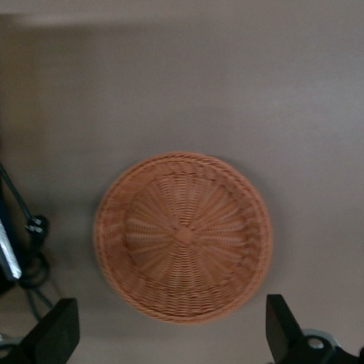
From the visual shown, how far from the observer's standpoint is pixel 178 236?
0.572 m

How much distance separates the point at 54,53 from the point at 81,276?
1.307 feet

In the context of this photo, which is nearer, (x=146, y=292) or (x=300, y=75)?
(x=300, y=75)

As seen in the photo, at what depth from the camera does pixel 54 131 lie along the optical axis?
591 mm

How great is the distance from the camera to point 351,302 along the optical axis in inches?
21.60

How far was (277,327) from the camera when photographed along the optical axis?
119mm

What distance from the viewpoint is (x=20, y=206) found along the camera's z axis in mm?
615

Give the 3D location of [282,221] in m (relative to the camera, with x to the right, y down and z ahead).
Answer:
(0.177, 0.070, 0.551)

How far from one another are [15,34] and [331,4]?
525mm

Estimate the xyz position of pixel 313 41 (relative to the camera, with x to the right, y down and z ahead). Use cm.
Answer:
(21.4, -23.0, 51.1)

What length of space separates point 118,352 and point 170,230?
0.272m

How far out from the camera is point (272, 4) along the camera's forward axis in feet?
1.687

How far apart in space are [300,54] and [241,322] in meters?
0.484

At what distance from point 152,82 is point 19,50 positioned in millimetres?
233

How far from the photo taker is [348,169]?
1.720 ft

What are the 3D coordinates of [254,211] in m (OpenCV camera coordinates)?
(0.121, 0.048, 0.519)

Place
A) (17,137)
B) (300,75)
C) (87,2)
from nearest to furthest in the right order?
(300,75), (87,2), (17,137)

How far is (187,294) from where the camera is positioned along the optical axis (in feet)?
1.870

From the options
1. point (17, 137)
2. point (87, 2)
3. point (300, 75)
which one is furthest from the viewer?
point (17, 137)

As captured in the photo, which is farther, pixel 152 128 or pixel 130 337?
pixel 130 337

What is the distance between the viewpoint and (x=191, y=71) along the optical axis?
0.545 m

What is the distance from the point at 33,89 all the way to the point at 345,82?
20.85 inches
